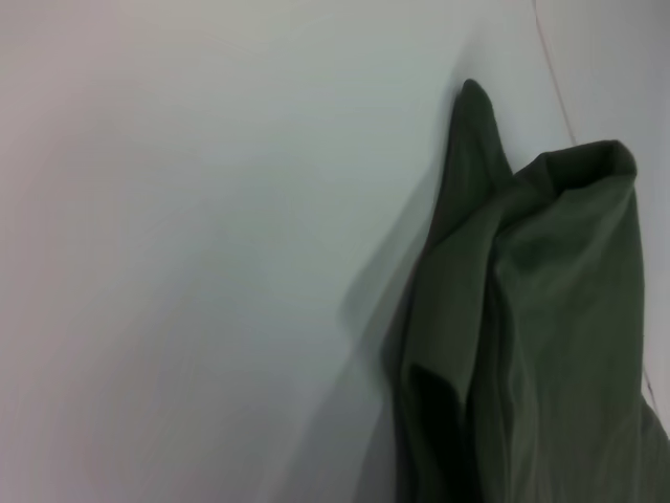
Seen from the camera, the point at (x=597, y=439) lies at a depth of 278 mm.
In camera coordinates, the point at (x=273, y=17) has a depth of 162 mm.
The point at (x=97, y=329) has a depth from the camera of 114 mm.
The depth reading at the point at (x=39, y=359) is 105 mm.
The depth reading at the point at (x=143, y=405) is 121 mm.
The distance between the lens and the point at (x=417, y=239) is 220 mm.
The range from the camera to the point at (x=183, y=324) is 130 mm.
